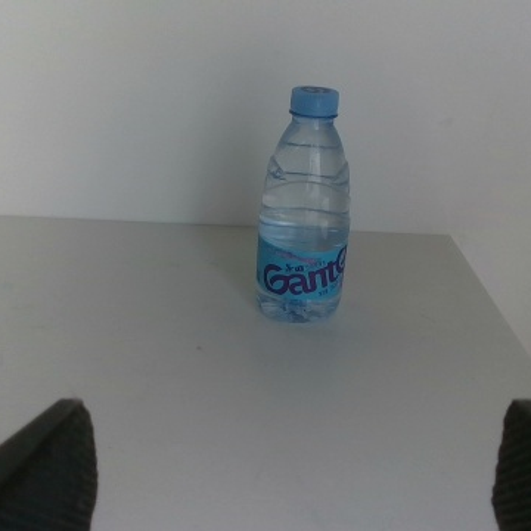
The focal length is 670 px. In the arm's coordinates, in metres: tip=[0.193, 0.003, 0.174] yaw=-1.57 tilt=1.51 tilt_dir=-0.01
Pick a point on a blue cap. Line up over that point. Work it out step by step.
Blue cap: at (313, 98)
Spot straight below the gripper: below the image
Gap right in the image ≈ 0.027 m
Gap up in the image ≈ 0.370 m
Image right, in the arm's axes = (cos(yaw), sin(yaw)) = (cos(-1.57), sin(-1.57)) = (0.001, -1.000)
Image up, in the arm's axes = (-sin(yaw), cos(yaw)) = (1.000, 0.001)
Move = gap right · image right + gap up · image up = 0.027 · (0.001, -1.000) + 0.370 · (1.000, 0.001) = (0.370, -0.027) m
New position = tip + move = (0.193, 0.003) + (0.370, -0.027) = (0.563, -0.024) m
Length of the move = √(0.370² + (-0.027)²) = 0.371 m
Already lined up (within 0.02 m)? 0.371 ≥ 0.02, so no
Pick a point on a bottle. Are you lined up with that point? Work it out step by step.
Bottle: at (306, 191)
Spot straight below the gripper: below the image
Gap right in the image ≈ 0.027 m
Gap up in the image ≈ 0.356 m
Image right, in the arm's axes = (cos(yaw), sin(yaw)) = (cos(-1.57), sin(-1.57)) = (0.001, -1.000)
Image up, in the arm's axes = (-sin(yaw), cos(yaw)) = (1.000, 0.001)
Move = gap right · image right + gap up · image up = 0.027 · (0.001, -1.000) + 0.356 · (1.000, 0.001) = (0.356, -0.027) m
New position = tip + move = (0.193, 0.003) + (0.356, -0.027) = (0.549, -0.024) m
Length of the move = √(0.356² + (-0.027)²) = 0.357 m
Lined up (within 0.02 m)? 0.357 ≥ 0.02, so no
